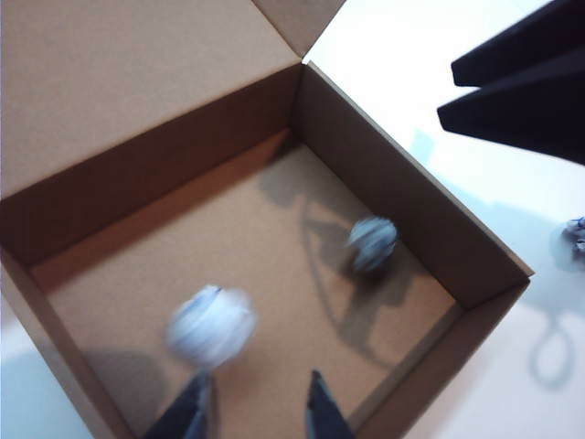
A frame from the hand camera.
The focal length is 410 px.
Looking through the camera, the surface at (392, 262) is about 28 cm away.
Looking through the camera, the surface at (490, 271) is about 25 cm away.
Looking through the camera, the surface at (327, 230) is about 29 cm away.
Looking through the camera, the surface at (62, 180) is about 21 cm away.
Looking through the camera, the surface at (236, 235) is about 27 cm away.
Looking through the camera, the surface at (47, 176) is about 20 cm away.
